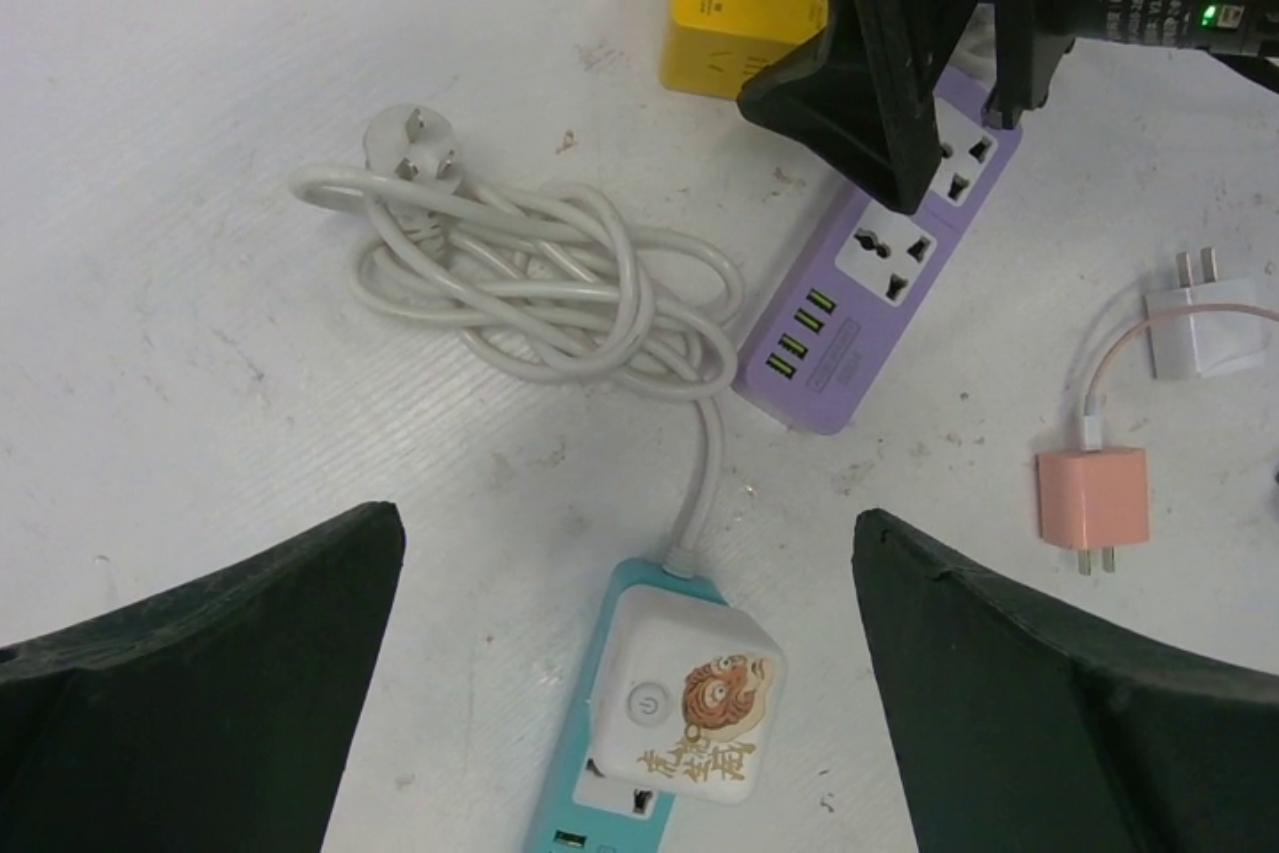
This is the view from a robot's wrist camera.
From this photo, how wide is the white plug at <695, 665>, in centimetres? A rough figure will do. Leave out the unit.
6
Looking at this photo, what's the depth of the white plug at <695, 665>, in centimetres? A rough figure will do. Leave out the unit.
25
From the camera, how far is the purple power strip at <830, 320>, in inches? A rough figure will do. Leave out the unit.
12
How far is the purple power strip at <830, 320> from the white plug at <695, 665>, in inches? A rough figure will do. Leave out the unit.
6
